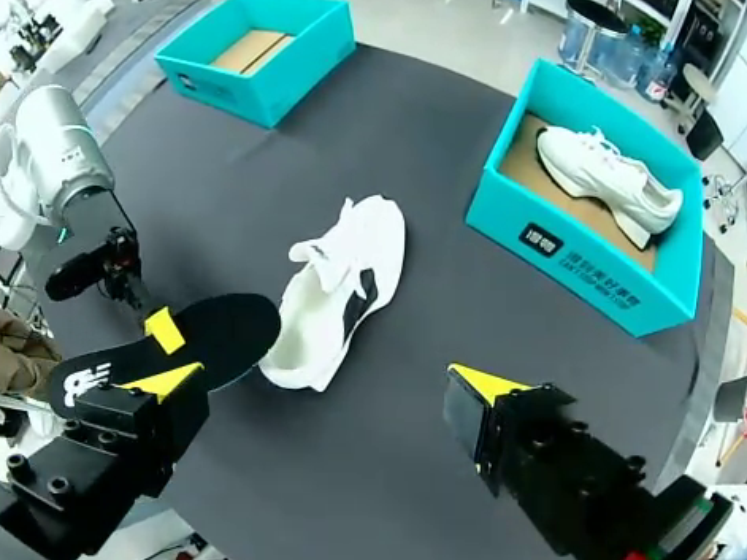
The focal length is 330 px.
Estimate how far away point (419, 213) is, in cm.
49.7
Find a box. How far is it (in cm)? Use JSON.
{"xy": [305, 32], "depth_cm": 52.7}
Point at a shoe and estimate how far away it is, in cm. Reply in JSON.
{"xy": [351, 275], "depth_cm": 39.0}
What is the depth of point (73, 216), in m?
0.262
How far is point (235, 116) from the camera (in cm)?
65.9
